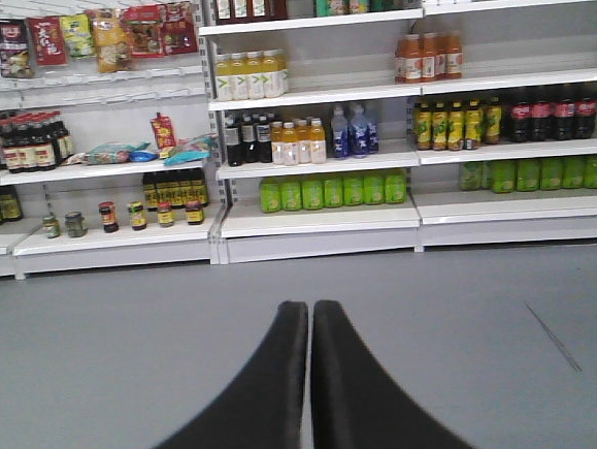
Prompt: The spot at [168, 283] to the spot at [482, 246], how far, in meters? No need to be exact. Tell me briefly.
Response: Looks like 1.4m.

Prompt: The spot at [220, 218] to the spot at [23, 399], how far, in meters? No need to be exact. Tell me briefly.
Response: Looks like 1.1m.

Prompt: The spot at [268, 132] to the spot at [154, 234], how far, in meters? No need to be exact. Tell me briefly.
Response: Looks like 0.7m.

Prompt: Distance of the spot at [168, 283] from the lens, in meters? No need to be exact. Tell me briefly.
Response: I'd say 2.2m.

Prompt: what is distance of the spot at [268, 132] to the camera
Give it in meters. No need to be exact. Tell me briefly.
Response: It's roughly 2.3m from the lens.

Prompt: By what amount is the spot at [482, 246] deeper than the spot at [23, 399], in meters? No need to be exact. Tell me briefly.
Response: Looks like 0.7m.

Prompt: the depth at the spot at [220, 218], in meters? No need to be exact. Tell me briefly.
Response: 2.5m, roughly.

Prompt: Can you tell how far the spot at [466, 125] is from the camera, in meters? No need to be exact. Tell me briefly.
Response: The camera is 2.2m from the spot at [466, 125].

